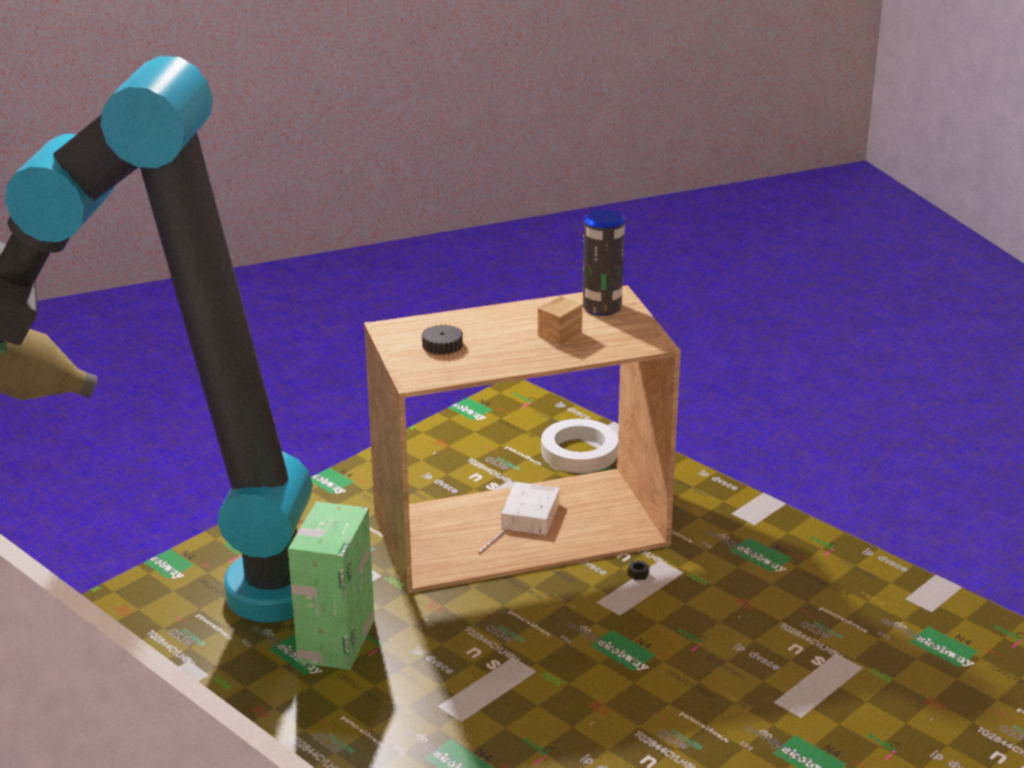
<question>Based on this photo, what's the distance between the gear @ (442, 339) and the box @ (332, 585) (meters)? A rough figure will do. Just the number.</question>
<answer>0.3</answer>
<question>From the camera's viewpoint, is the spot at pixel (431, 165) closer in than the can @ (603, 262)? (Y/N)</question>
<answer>N</answer>
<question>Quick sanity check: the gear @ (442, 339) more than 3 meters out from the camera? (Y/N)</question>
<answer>N</answer>
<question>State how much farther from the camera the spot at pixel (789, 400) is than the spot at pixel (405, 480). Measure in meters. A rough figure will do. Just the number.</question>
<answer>2.0</answer>
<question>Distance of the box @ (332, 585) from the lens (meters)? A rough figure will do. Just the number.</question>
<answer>2.0</answer>
